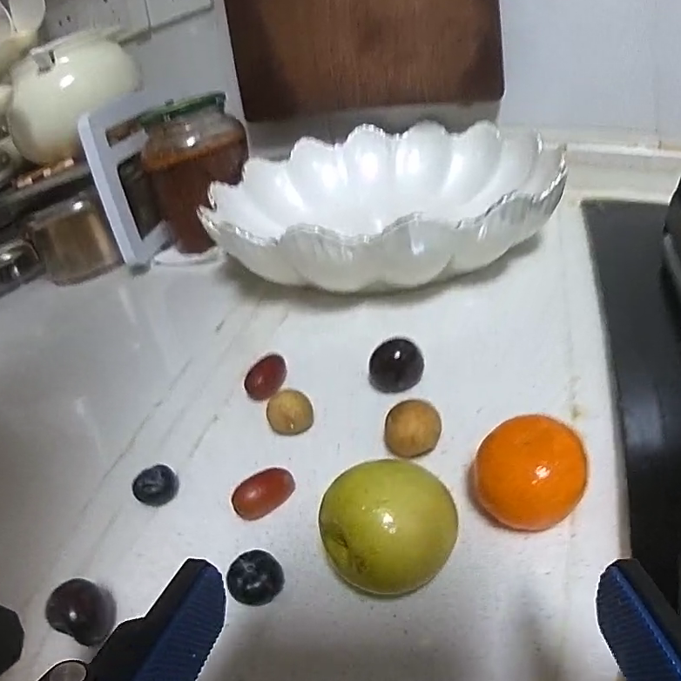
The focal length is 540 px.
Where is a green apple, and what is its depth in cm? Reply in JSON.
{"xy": [386, 518], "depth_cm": 16.9}
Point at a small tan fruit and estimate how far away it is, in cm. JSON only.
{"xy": [414, 423], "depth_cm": 23.2}
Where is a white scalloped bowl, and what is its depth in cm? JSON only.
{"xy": [371, 212], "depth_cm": 46.5}
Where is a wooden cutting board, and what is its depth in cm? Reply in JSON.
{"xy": [333, 30], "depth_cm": 41.3}
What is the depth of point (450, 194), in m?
0.471
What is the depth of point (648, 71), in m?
0.404
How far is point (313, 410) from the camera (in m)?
0.264
